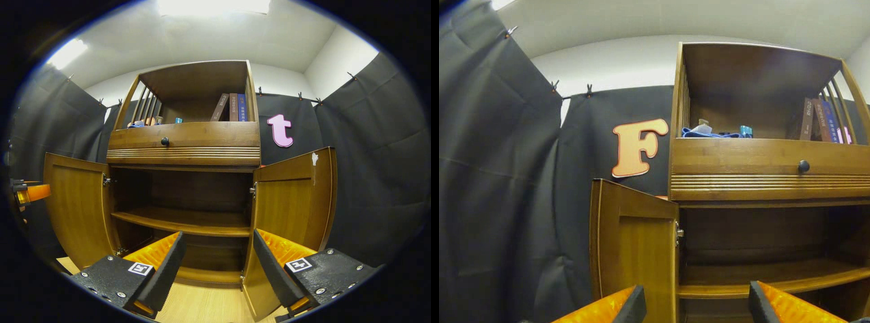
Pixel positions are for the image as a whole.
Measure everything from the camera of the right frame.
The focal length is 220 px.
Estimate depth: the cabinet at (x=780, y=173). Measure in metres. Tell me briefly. From where the picture was taken, the cabinet at (x=780, y=173) is about 0.396 metres away.
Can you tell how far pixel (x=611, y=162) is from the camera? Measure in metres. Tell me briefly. Along the camera's viewing axis, pixel (x=611, y=162) is 1.055 metres out.
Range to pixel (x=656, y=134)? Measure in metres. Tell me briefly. Seen from the camera, pixel (x=656, y=134) lies at a depth of 1.054 metres.
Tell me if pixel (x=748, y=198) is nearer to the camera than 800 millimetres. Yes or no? yes
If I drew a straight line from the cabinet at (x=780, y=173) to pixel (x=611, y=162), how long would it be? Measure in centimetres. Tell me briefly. The cabinet at (x=780, y=173) and pixel (x=611, y=162) are 80.8 centimetres apart.
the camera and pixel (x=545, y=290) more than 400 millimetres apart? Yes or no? yes
